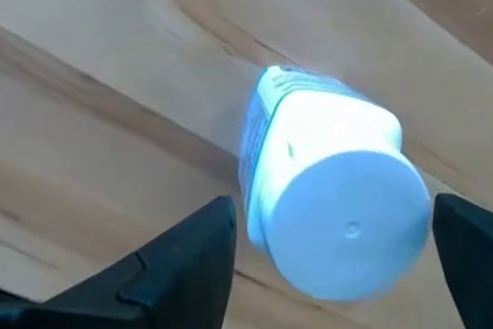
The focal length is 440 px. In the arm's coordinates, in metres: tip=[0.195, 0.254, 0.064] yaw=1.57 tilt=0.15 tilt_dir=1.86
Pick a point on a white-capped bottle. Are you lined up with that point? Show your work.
White-capped bottle: pixel (325, 198)
Where the gripper would land: (343, 212)
Offset right in the picture ≈ -0.008 m
Offset up in the picture ≈ 0.011 m
Picture right, in the arm's axes = (cos(yaw), sin(yaw)) = (cos(1.57), sin(1.57)) = (0.001, 1.000)
Picture up, in the arm's axes = (-sin(yaw), cos(yaw)) = (-1.000, 0.001)
Move = offset right * picture right + offset up * picture up = -0.008 * (0.001, 1.000) + 0.011 * (-1.000, 0.001) = (-0.011, -0.008) m
Goal = tip + move = (0.195, 0.254) + (-0.011, -0.008) = (0.184, 0.246) m
Length of the move = sqrt((-0.011)^2 + (-0.008)^2) = 0.014 m
Lined up (within 0.02 m)? 0.014 < 0.02, so yes
